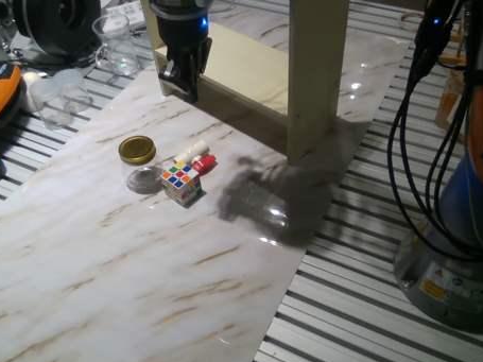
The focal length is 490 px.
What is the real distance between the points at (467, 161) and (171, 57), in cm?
44.2
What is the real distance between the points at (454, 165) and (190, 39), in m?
0.423
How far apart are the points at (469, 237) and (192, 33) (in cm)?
48.2
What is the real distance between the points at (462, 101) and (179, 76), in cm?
44.0
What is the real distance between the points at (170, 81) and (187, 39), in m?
0.067
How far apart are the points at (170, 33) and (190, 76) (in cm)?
8.7
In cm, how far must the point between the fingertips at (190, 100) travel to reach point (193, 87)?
2.7
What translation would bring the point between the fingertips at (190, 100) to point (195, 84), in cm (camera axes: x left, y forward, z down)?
-1.2, -2.6, -2.2
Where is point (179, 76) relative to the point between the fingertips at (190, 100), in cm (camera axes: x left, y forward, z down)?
1.2, -4.7, -2.9
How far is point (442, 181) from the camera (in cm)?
71.6
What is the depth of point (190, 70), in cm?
76.6
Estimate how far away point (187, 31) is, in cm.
69.8
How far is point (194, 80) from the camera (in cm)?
81.1
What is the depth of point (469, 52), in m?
0.517
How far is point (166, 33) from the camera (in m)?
0.708
